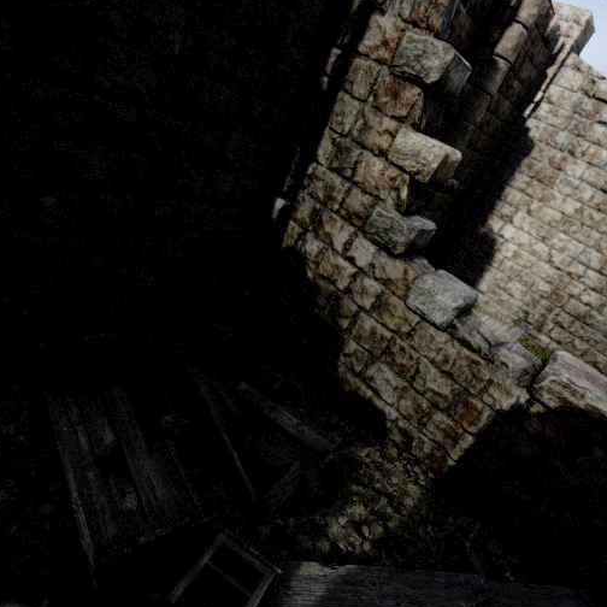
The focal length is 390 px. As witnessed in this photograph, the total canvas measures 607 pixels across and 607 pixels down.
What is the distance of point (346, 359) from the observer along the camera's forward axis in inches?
233

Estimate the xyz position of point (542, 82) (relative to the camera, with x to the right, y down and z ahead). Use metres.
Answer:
(6.95, -6.40, 11.29)

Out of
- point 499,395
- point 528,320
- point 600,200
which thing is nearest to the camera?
point 499,395

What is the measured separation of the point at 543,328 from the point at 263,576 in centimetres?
1235

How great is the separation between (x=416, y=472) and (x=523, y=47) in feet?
33.7

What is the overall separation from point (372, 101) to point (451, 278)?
257 cm

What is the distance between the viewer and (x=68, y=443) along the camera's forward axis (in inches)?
145

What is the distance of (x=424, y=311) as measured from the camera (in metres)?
4.99

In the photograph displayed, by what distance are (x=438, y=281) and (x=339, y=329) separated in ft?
5.56

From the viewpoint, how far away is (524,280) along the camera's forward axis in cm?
1237

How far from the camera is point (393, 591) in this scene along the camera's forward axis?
343 cm

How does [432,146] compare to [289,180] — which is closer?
[432,146]

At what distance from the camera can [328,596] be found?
3226 millimetres

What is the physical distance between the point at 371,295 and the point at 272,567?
3588 mm

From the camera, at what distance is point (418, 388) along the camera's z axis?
17.2ft

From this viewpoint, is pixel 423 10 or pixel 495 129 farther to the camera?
pixel 495 129

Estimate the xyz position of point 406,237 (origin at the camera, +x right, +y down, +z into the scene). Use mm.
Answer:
(1342, -845, 5015)

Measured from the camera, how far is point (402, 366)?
535cm

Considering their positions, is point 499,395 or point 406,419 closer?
point 499,395

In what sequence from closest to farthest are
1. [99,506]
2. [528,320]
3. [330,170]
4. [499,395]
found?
[99,506]
[499,395]
[330,170]
[528,320]

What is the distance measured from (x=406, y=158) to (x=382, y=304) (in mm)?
1916

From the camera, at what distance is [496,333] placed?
913 centimetres

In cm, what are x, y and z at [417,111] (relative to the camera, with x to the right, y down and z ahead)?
(140, -235, 481)
